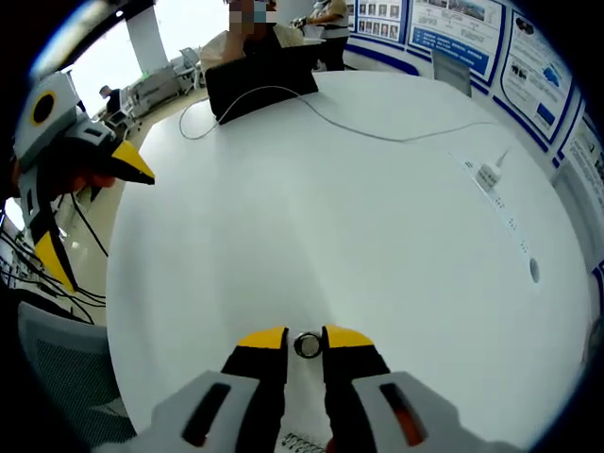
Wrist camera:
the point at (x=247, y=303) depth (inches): 6.2
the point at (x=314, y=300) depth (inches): 6.2
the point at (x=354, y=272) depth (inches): 6.6
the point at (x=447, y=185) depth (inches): 8.5
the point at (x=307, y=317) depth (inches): 6.0
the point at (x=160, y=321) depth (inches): 5.8
